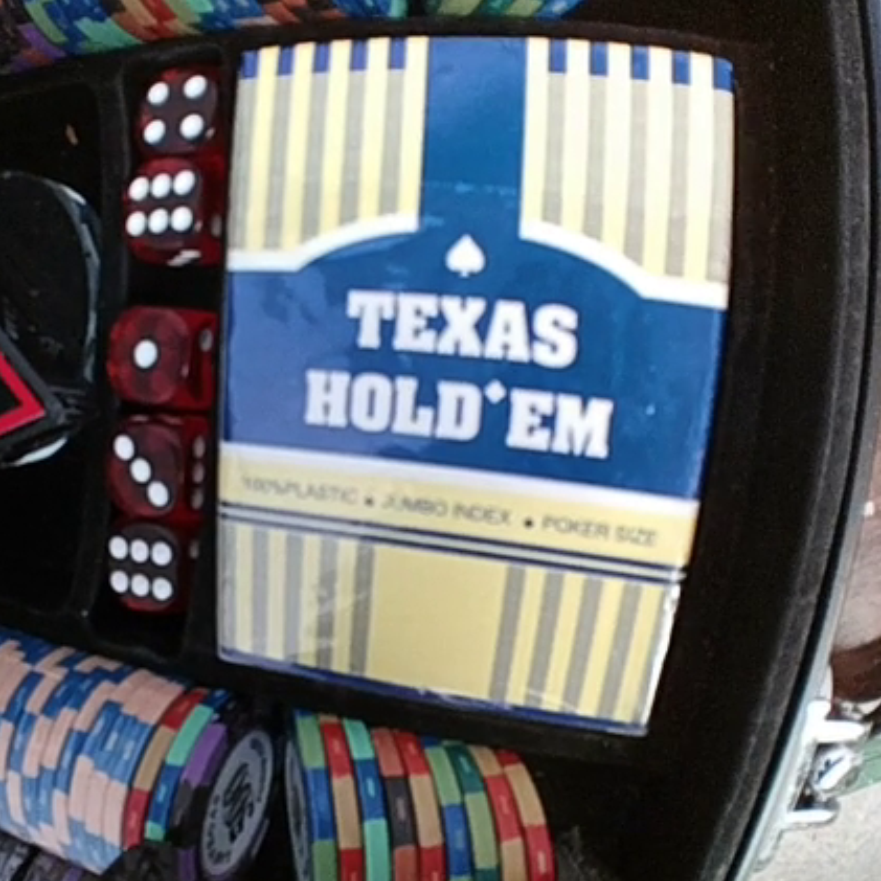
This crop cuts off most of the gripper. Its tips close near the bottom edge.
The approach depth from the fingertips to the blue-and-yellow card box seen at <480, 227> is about 2.4 cm.
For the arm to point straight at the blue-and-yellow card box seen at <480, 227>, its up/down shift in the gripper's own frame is 8.5 cm up.
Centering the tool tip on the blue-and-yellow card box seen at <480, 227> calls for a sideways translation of 1.5 cm to the right.
